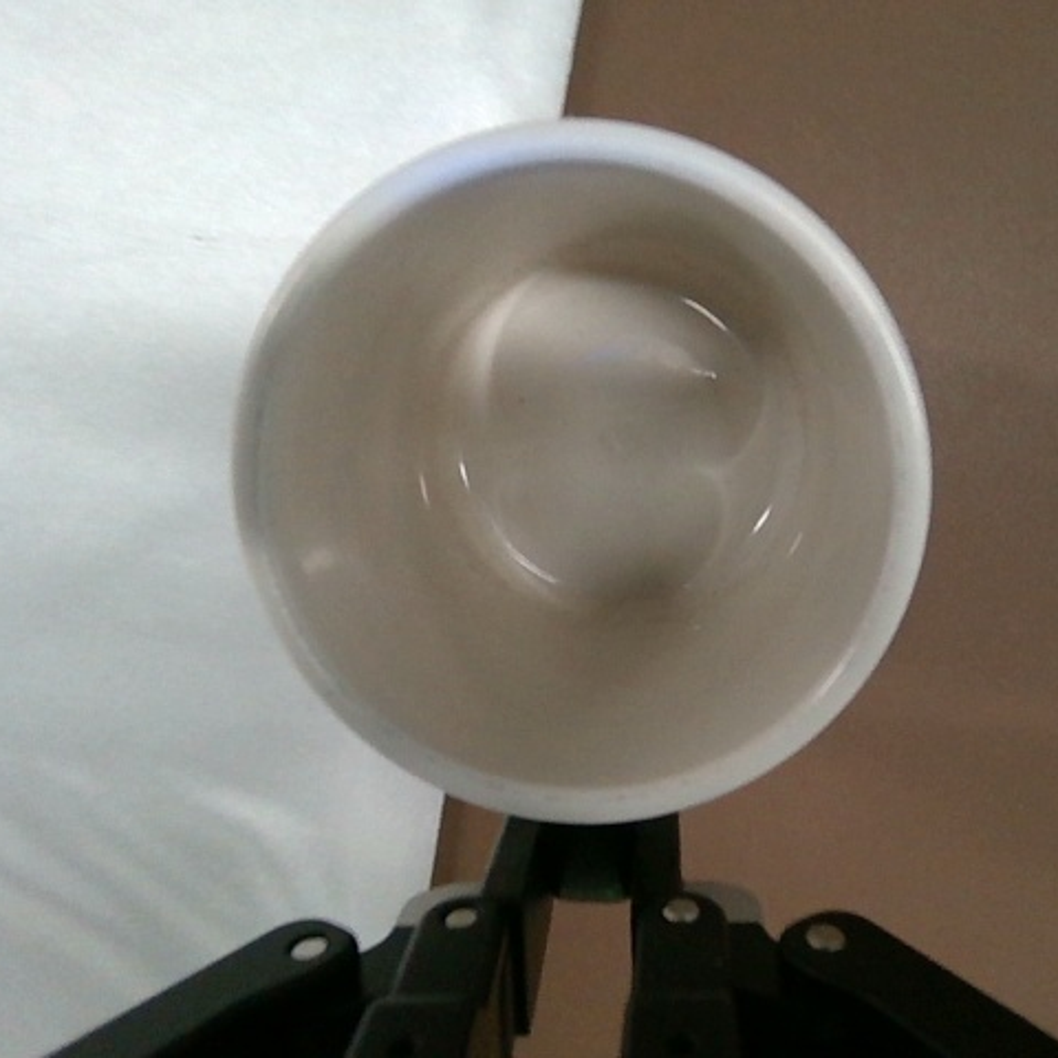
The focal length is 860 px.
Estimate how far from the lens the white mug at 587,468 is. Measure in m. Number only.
0.193

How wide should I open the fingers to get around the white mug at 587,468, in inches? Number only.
3.8

